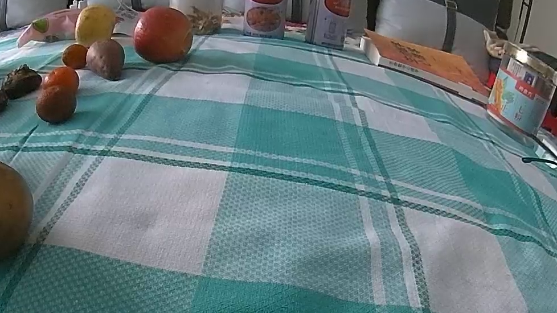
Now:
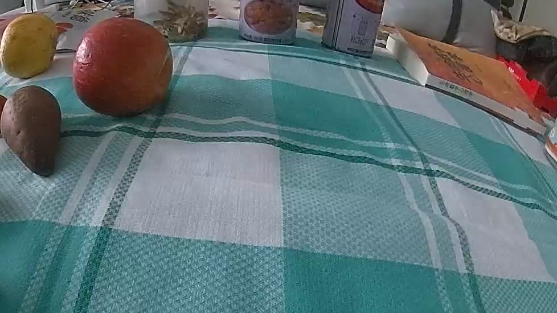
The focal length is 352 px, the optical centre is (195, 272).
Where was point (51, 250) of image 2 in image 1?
[120, 101]
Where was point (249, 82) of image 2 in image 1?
[242, 54]
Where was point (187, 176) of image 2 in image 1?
[196, 82]
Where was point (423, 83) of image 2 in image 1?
[376, 64]
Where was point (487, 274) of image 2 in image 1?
[380, 130]
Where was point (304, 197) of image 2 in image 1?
[260, 92]
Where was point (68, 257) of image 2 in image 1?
[129, 102]
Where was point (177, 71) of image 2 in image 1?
[196, 47]
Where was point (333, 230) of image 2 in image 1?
[273, 102]
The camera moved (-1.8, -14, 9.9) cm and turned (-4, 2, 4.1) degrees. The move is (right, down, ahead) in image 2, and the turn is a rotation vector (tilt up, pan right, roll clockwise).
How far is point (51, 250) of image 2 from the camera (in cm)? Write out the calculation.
Same point in image 1: (120, 101)
Lens distortion: too large to triangulate
Depth by eye ≈ 14.2 cm
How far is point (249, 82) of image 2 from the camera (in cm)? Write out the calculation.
Same point in image 1: (242, 54)
Lens distortion: too large to triangulate
Depth by eye ≈ 24.0 cm
